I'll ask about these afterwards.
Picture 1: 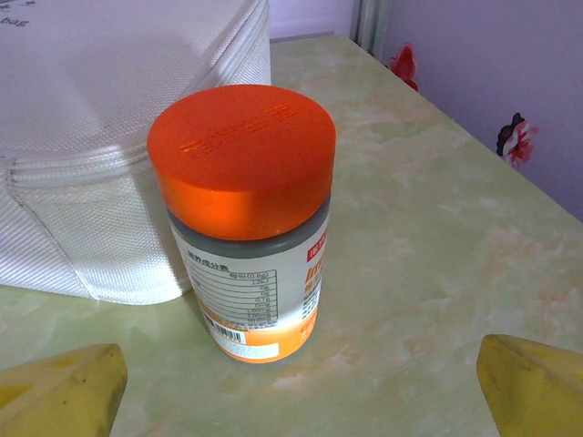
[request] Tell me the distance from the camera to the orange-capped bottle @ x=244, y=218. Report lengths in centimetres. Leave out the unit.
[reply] 9.0
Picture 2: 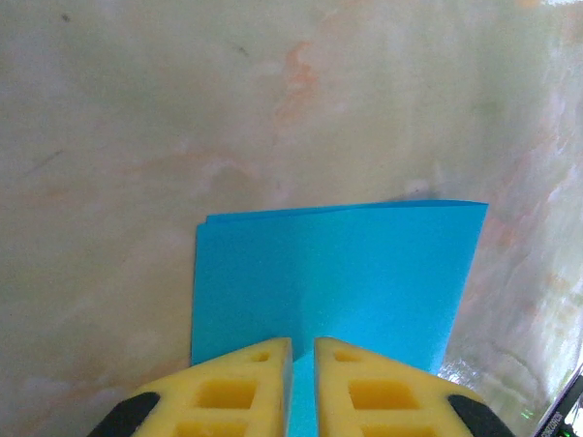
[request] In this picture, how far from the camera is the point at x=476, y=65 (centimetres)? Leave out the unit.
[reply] 11.3
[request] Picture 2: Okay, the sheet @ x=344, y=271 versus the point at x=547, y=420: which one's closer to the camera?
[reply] sheet @ x=344, y=271
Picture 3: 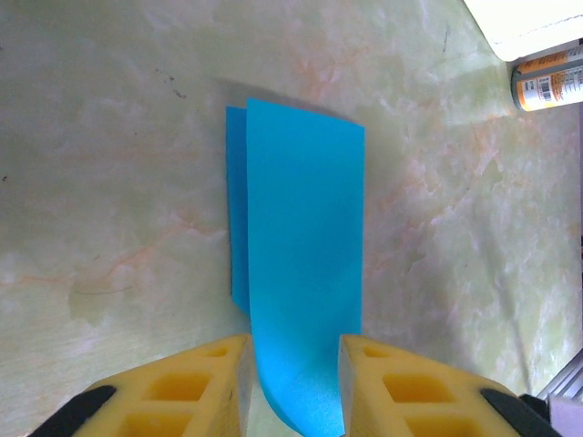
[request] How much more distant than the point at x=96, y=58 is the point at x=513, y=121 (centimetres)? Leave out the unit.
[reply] 24.2
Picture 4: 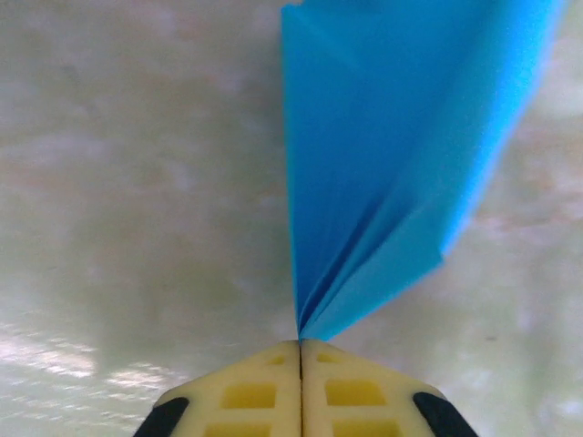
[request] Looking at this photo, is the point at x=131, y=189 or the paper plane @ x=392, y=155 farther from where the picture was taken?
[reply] paper plane @ x=392, y=155
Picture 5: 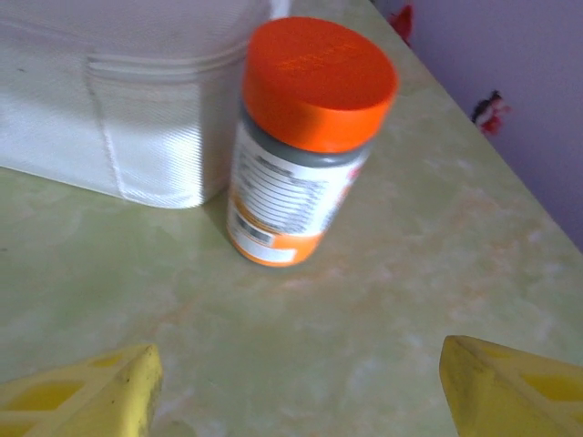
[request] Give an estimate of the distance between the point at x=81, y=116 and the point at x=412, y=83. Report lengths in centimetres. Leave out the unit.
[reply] 28.1
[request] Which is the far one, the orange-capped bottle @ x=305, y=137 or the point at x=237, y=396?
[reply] point at x=237, y=396
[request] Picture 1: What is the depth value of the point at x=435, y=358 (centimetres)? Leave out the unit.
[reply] 16.4
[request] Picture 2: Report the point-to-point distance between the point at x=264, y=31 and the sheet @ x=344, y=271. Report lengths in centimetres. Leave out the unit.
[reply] 5.8
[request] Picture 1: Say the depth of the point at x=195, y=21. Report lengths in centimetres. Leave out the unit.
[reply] 19.1
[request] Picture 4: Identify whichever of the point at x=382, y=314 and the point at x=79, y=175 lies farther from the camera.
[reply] point at x=382, y=314
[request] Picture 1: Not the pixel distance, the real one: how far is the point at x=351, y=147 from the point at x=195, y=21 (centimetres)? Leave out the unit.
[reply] 14.1
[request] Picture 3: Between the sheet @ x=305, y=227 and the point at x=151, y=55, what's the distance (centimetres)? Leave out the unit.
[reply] 11.5
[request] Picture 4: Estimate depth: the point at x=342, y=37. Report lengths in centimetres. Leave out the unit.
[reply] 14.7
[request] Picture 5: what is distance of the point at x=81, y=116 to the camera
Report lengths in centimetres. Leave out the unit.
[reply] 15.1
